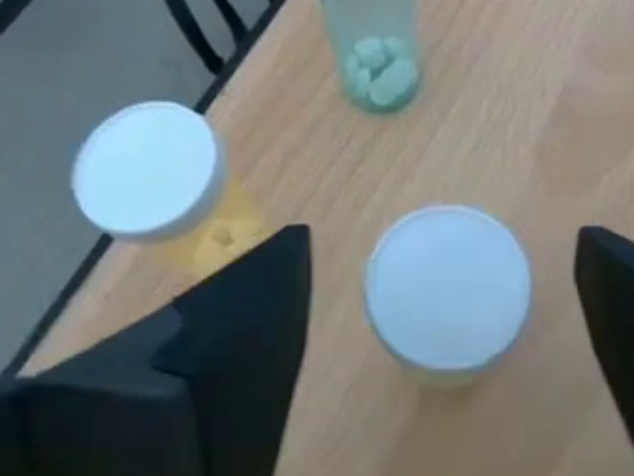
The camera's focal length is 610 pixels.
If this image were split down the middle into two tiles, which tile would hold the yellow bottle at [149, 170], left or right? left
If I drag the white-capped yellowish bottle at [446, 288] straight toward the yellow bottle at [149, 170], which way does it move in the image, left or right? left
